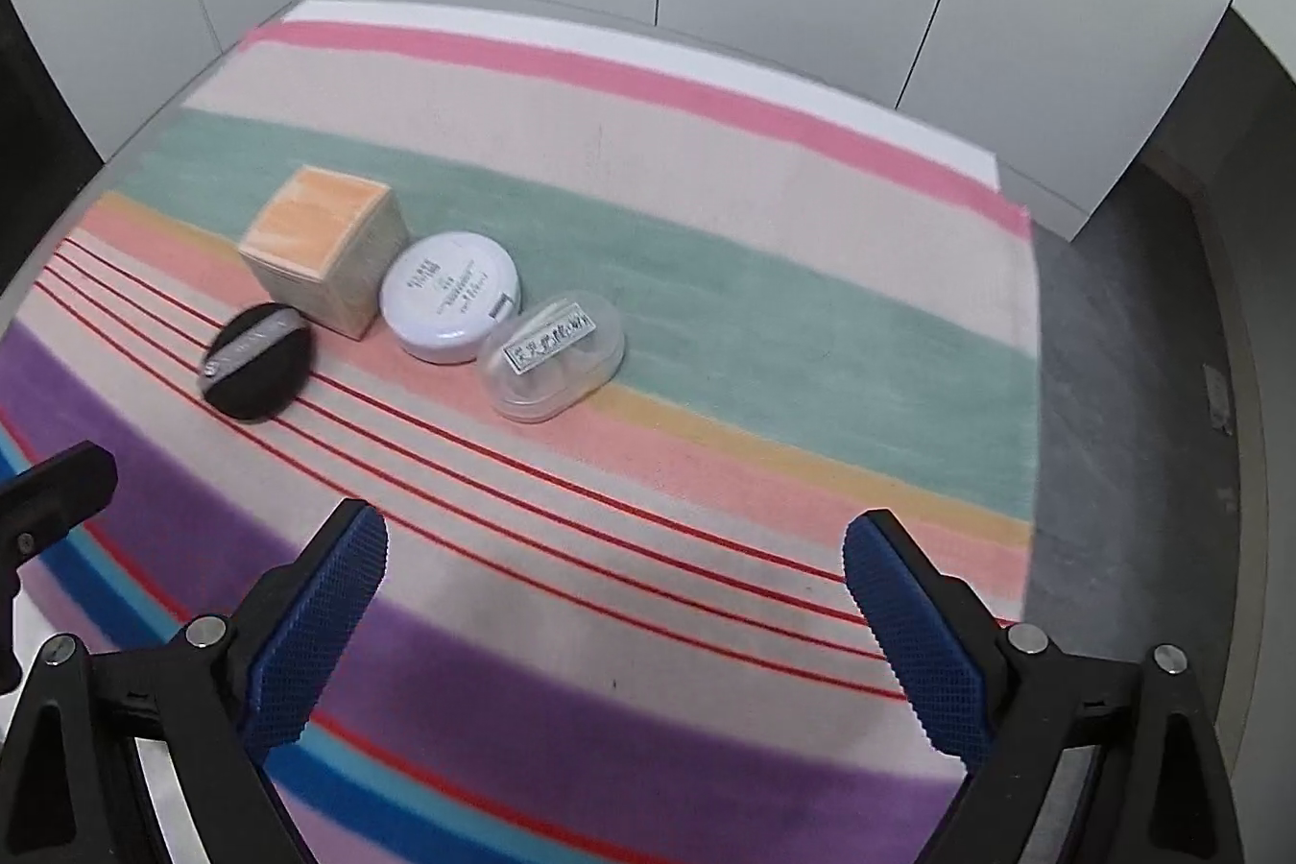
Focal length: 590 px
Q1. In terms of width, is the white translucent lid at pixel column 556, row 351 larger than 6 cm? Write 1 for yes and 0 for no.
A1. 0

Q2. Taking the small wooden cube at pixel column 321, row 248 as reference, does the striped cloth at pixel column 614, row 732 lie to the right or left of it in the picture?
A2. right

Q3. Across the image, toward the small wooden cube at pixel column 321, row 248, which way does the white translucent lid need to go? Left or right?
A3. left

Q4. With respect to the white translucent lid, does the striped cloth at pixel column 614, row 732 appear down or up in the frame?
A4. down

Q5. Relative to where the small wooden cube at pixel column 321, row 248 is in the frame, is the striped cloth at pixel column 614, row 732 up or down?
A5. down

